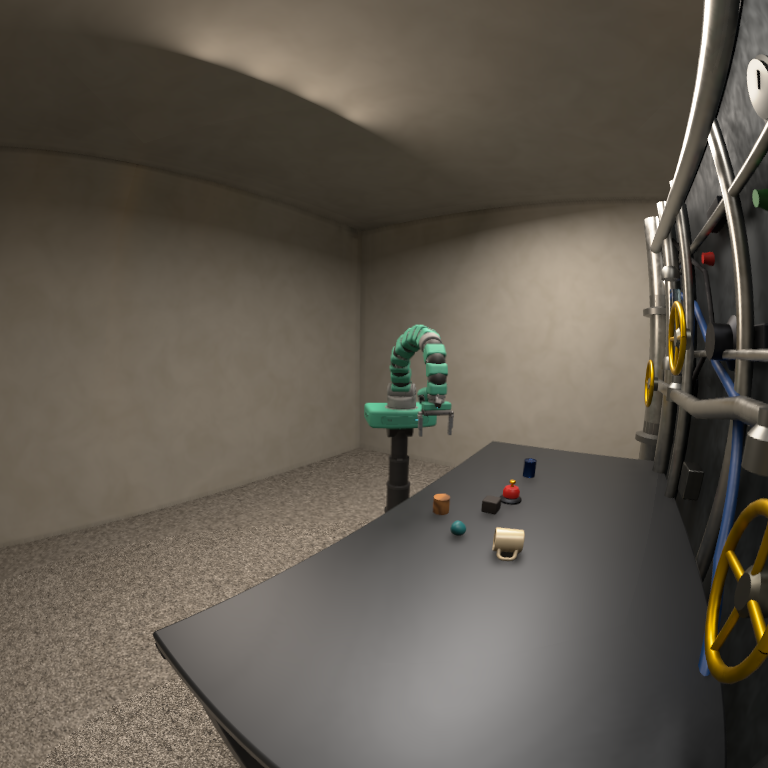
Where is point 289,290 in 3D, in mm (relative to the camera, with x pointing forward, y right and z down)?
(3807, -1061, -1050)

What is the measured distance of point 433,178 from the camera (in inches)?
118.23

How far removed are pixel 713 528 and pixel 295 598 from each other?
1.186 m

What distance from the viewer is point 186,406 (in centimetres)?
290.6

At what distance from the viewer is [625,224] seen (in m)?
2.803

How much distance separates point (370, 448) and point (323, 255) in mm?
2677

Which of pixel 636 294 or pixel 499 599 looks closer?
pixel 499 599

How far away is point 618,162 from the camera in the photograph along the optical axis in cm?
211.6

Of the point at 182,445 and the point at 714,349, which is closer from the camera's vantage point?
the point at 714,349

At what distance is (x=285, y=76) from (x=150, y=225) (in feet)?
5.762

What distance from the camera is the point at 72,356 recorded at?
1999 mm

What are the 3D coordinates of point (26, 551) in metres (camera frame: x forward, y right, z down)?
(1.483, -2.704, 1.267)

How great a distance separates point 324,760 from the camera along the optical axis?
31.1 centimetres

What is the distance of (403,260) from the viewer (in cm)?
438.8

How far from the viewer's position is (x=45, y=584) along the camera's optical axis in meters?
1.275

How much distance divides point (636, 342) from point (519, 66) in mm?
2720

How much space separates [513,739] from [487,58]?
8.450ft

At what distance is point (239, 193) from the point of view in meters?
3.088

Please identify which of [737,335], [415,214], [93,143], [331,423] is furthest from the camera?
[331,423]

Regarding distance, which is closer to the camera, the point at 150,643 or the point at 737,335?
the point at 737,335

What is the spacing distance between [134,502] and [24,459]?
107.4 centimetres

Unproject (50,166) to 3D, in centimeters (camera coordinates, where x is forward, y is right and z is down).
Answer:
(151.3, -261.3, -170.4)

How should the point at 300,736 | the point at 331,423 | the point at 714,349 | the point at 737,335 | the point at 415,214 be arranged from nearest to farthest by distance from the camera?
the point at 300,736
the point at 737,335
the point at 714,349
the point at 415,214
the point at 331,423
